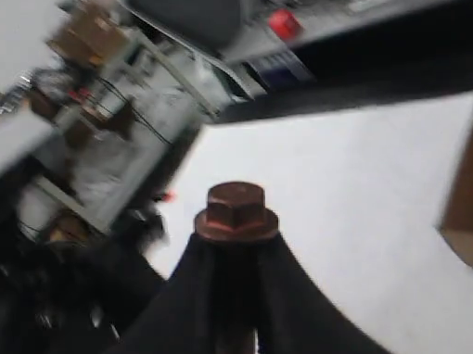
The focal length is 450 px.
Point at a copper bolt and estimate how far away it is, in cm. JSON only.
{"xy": [236, 209], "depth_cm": 9.5}
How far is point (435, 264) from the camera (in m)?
0.319
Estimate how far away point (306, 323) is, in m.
0.074
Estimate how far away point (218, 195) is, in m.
0.098
